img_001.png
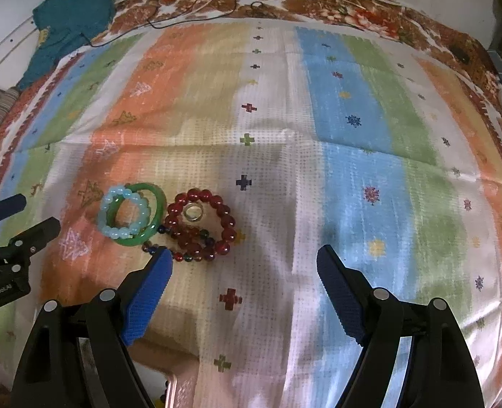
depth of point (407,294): 6.9 in
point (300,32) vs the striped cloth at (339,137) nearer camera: The striped cloth at (339,137)
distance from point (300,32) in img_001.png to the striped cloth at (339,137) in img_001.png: 13.0 in
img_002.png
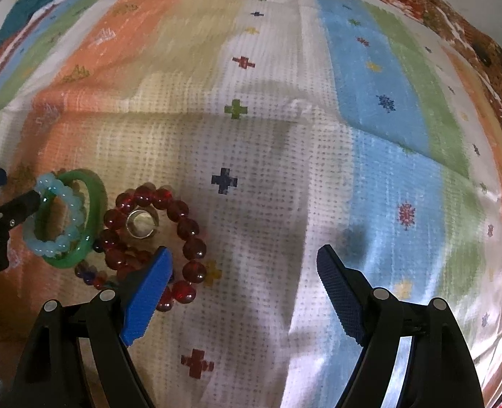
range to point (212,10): 7.6 in
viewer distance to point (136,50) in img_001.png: 14.5 in
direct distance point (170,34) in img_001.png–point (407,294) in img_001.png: 25.4 in
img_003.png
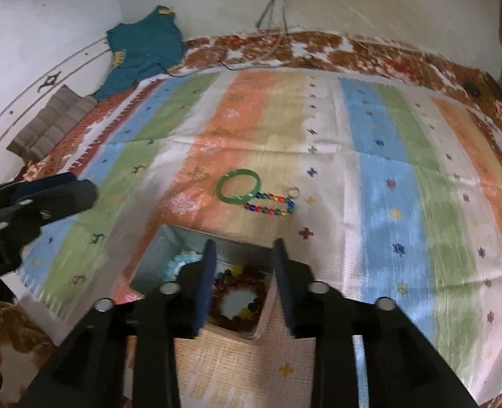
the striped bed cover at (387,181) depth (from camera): 12.7 in
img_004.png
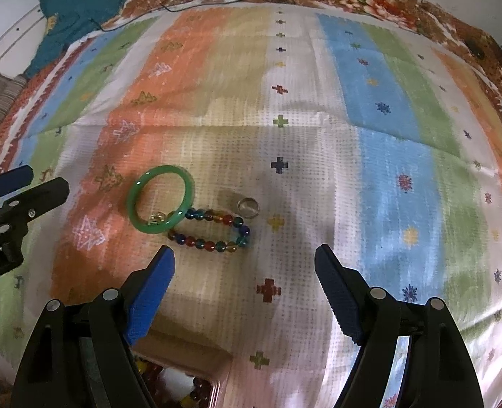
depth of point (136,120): 9.7 in
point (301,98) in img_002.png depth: 5.9 in
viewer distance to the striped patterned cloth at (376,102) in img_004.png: 9.6 in
